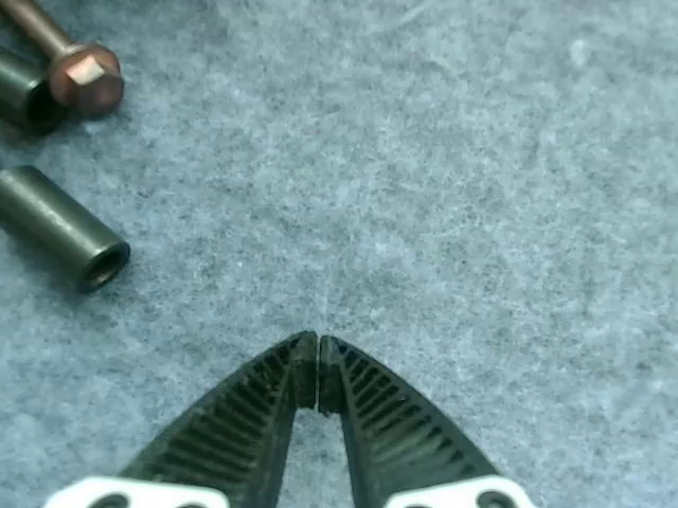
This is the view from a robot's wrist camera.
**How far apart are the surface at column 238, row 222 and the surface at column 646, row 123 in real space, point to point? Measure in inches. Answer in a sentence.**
Measured in 3D, the distance from the surface at column 238, row 222 to the surface at column 646, row 123 is 5.1 inches.

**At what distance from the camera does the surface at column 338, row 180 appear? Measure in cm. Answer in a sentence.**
The camera is separated from the surface at column 338, row 180 by 14.2 centimetres.

